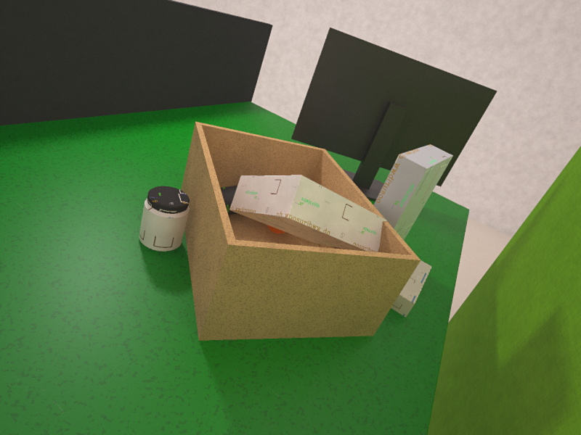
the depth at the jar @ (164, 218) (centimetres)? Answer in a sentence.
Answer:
The depth is 61.7 cm.
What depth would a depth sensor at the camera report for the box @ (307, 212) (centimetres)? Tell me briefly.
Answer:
54.4 cm, roughly.
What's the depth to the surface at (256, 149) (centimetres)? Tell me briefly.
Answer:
Approximately 82.0 cm.
